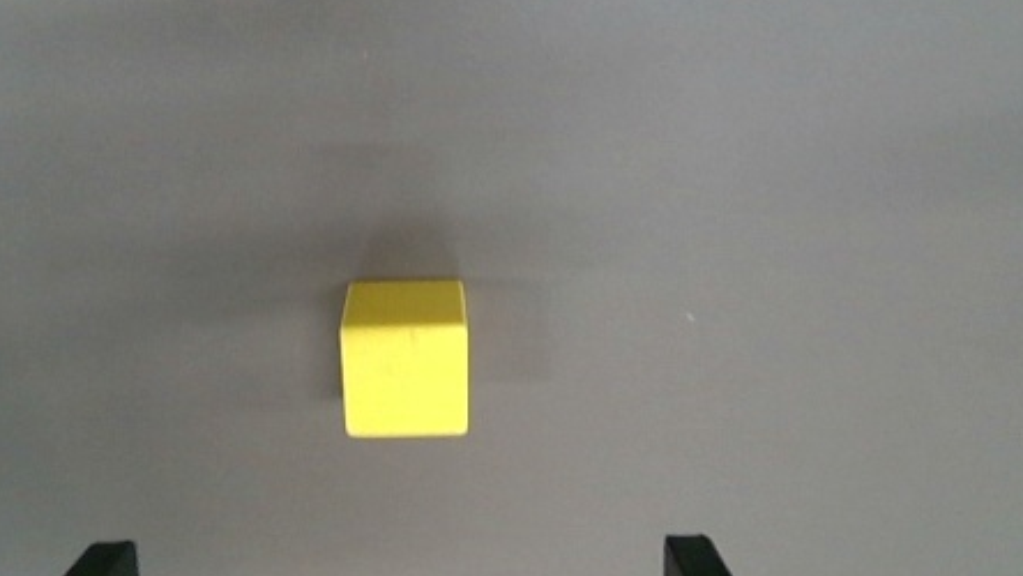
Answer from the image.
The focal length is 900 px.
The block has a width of 5.0 cm.
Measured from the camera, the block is 34.7 cm away.
